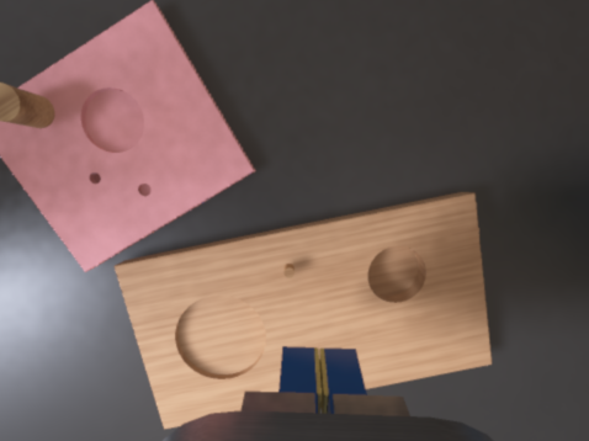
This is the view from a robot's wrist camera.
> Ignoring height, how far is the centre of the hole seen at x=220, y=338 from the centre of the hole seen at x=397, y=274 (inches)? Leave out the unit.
3.9
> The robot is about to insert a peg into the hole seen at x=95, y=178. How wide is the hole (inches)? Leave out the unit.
0.2
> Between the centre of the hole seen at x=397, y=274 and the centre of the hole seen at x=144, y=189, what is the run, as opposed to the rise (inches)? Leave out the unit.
5.4
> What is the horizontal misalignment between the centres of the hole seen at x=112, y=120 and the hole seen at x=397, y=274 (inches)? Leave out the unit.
6.4
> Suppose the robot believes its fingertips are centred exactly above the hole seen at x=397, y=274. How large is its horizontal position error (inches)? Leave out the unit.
2.0
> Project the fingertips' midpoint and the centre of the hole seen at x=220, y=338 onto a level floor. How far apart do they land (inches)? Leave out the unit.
2.0
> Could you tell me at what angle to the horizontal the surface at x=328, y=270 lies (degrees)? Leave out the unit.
0
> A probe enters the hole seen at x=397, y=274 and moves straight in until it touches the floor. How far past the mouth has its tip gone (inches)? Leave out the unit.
0.4
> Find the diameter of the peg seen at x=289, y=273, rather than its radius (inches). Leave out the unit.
0.2
